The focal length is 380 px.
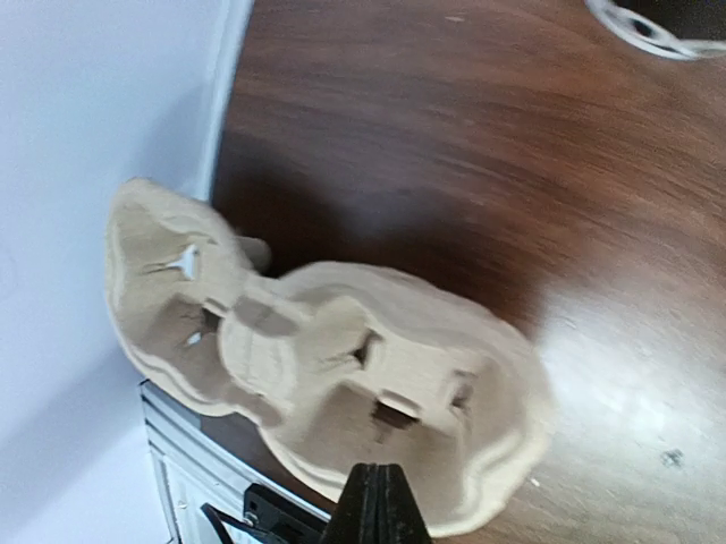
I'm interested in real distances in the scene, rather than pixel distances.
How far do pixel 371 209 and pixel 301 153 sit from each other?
0.041m

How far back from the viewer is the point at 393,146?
0.141 metres

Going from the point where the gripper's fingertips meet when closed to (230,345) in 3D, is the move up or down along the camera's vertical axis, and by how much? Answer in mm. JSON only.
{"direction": "up", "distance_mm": 30}

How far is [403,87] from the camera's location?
13.2cm

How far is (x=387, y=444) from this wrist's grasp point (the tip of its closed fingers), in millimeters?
56

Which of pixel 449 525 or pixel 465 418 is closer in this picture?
pixel 449 525

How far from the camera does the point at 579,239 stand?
0.123 m

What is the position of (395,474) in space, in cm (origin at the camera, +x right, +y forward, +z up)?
(0.5, 8.4, -4.6)

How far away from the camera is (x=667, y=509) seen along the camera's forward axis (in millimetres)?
129

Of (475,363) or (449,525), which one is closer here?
(449,525)

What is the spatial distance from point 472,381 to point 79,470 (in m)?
0.312

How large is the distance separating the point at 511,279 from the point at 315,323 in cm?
7.3

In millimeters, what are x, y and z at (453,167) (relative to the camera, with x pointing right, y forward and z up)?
(30, 134, 43)

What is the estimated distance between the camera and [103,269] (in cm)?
19.4

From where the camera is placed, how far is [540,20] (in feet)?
0.345

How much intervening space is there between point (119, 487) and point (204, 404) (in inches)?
9.94

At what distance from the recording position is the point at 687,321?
0.112 m

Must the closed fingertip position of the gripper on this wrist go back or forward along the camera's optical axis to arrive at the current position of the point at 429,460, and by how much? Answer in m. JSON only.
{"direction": "forward", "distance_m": 0.048}

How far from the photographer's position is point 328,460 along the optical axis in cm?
13.7

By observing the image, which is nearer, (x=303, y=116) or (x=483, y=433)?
(x=483, y=433)

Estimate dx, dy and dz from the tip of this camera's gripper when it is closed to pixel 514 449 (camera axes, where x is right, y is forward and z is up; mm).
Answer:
(41, 9, 3)

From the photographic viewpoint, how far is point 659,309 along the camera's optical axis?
11.6 cm

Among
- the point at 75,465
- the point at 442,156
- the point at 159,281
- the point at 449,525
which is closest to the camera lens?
the point at 449,525

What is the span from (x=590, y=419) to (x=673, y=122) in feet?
0.399

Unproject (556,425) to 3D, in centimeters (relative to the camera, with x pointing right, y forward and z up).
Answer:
(7.9, 14.4, -6.1)

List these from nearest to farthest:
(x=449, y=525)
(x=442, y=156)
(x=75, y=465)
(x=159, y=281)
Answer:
(x=449, y=525)
(x=442, y=156)
(x=159, y=281)
(x=75, y=465)

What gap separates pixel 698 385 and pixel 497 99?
14.0 cm
